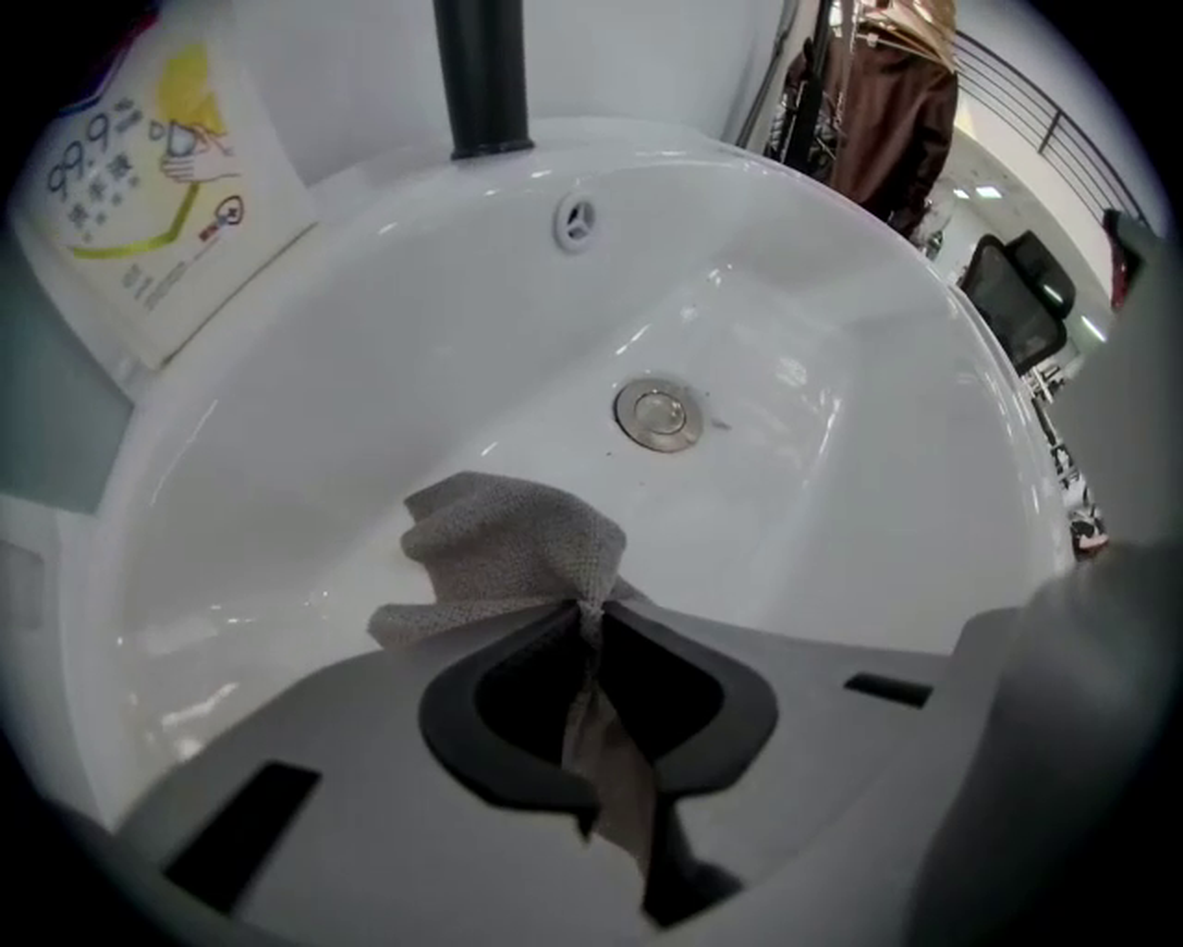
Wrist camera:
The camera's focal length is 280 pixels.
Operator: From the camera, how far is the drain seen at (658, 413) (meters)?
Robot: It's 0.181 m away.
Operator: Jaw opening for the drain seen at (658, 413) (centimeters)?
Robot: 6.0 cm or so.
